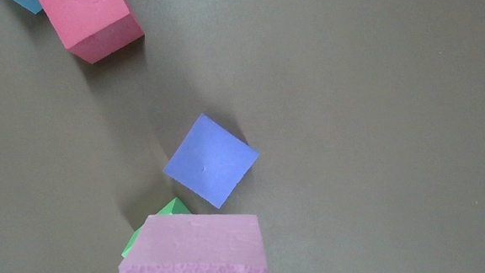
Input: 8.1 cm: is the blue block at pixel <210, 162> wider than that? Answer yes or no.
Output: No.
